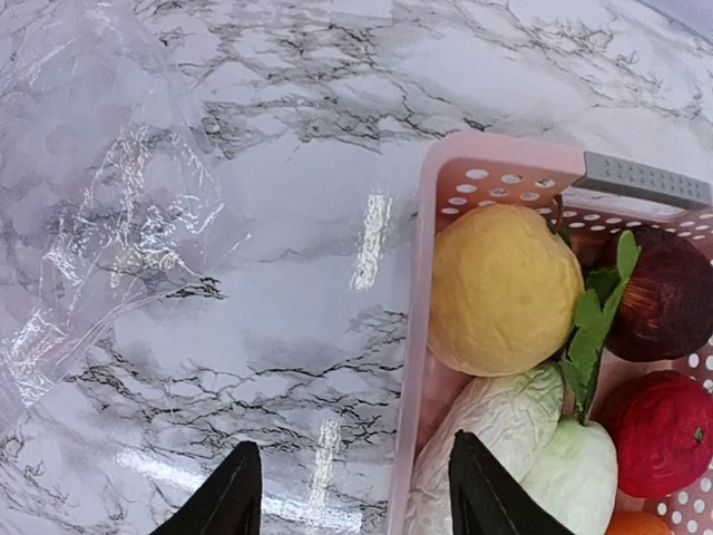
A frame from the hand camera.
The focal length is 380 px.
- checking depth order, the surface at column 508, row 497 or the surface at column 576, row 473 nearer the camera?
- The surface at column 508, row 497.
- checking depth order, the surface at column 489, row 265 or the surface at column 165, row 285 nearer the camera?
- The surface at column 489, row 265.
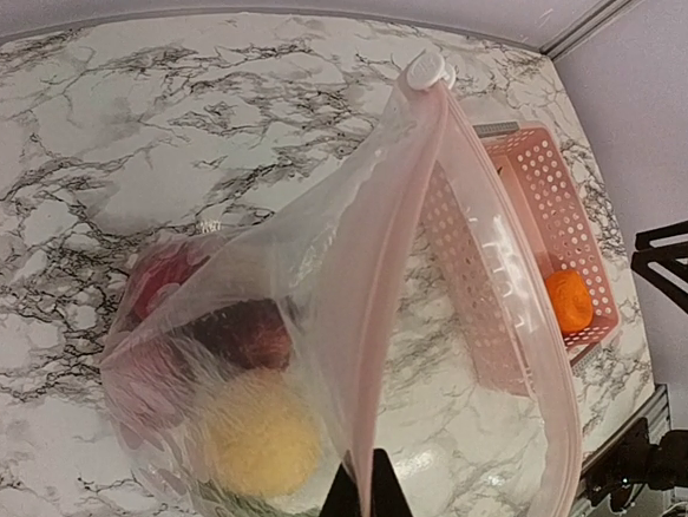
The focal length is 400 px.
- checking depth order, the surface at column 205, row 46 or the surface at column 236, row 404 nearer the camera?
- The surface at column 236, row 404.
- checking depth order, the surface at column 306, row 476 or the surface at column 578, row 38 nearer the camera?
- The surface at column 306, row 476.
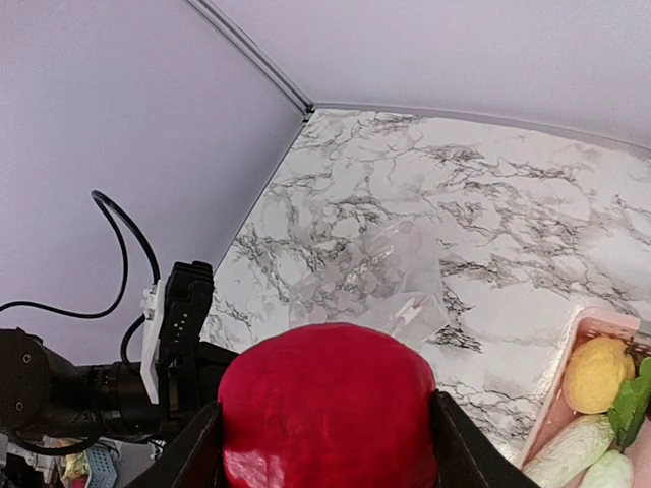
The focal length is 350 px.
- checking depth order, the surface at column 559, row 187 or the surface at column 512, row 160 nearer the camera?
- The surface at column 559, row 187.
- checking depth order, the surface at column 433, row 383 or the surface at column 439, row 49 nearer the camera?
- The surface at column 433, row 383.
